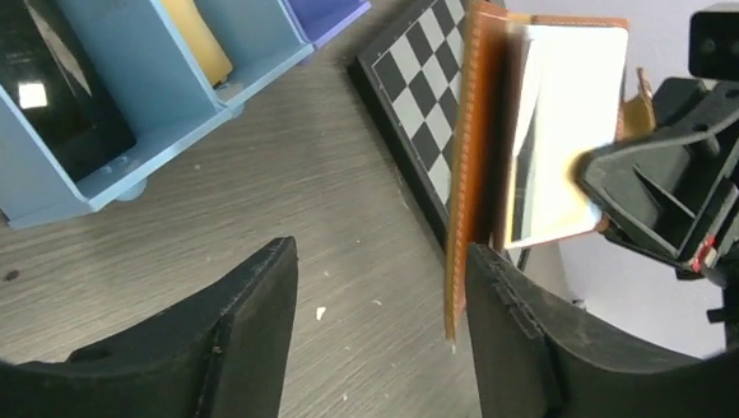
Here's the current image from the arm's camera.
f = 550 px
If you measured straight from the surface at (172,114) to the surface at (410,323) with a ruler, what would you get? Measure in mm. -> approx. 283 millimeters
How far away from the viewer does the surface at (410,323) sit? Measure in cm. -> approx. 46.6 centimeters
